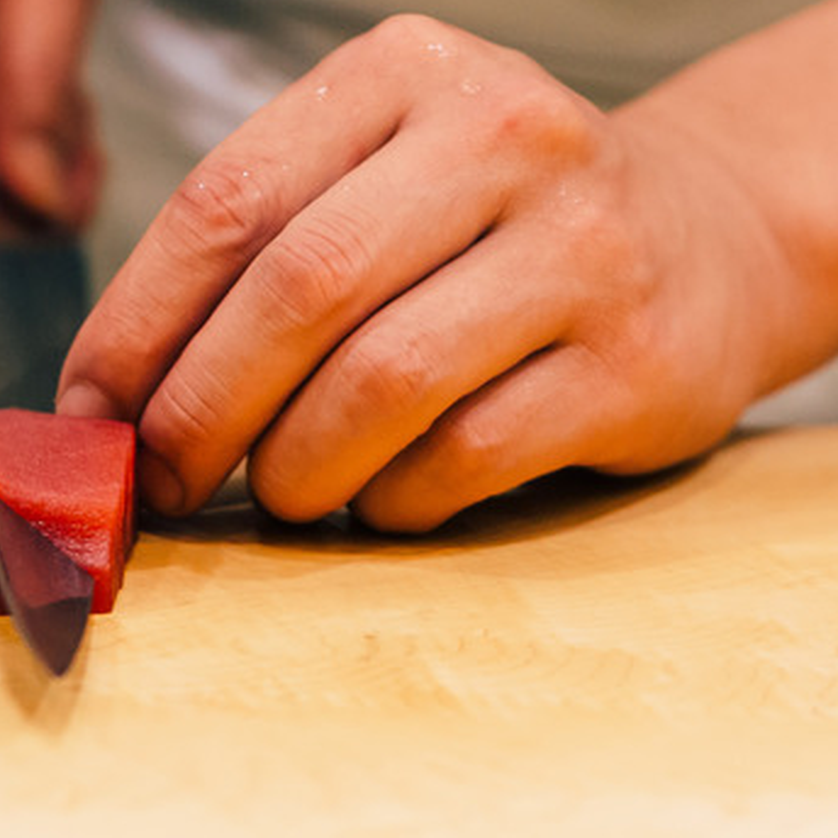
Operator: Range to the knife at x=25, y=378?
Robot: 483 mm
